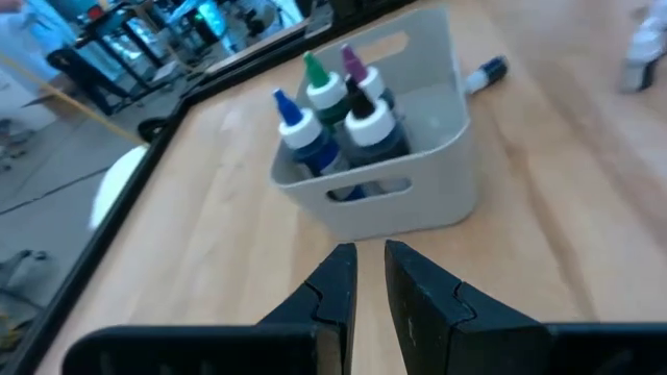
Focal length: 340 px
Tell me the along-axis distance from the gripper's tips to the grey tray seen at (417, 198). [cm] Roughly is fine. ~11 centimetres.
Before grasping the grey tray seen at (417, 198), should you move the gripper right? Yes.
